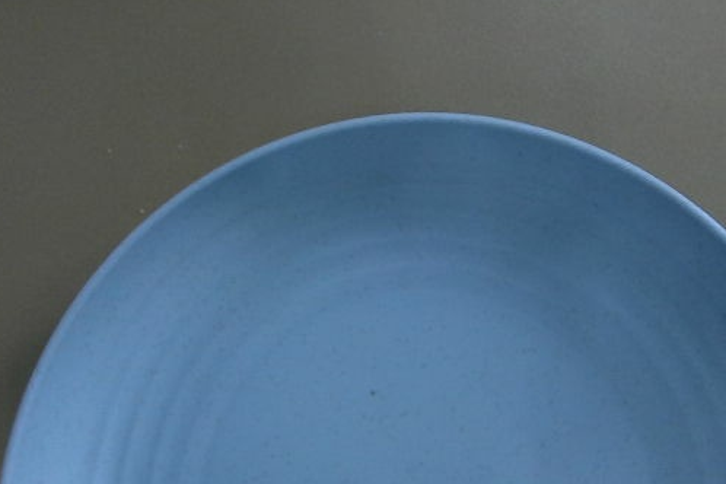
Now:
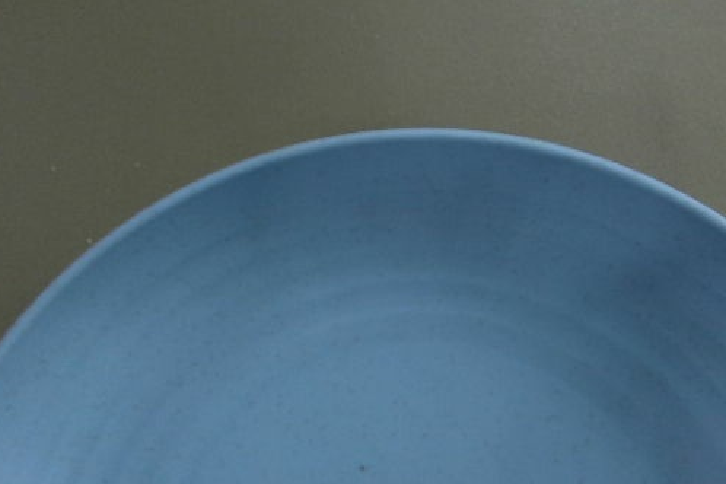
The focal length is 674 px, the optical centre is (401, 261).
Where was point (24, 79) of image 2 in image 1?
[78, 74]
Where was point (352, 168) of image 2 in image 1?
[360, 146]
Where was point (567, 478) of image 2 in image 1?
[541, 399]
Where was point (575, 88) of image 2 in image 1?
[547, 75]
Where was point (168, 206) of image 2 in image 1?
[211, 179]
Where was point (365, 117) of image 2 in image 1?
[370, 103]
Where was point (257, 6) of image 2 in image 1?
[276, 8]
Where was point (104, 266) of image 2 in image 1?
[160, 229]
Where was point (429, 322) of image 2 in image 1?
[426, 274]
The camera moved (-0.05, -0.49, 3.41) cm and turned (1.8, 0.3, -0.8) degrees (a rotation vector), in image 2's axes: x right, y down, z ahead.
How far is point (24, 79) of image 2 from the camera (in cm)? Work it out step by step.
Match in image 1: (78, 74)
Lens distortion: small
Without the rotation = (78, 74) rotated by (-1.8, -0.3, 0.8) degrees = (79, 92)
Shift in x = 79 - 24 = 55 px
Pixels from centre = 79 - 401 = -322 px
Depth = (focal length × move right - pixels from centre × move ahead) / shift = (674 × (-0.05) - (-322) × 3.41) / 55 = (-33.7 - (-1098.02)) / 55 = 1064.32 / 55 = 19.4 cm
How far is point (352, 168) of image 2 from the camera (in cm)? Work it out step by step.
Match in image 1: (360, 146)
Lens distortion: small
Without the rotation = (360, 146) rotated by (-1.8, -0.3, 0.8) degrees = (358, 167)
Shift in x = 358 - 352 = 6 px, too small to triangulate
Depth ≈ 15.2 cm
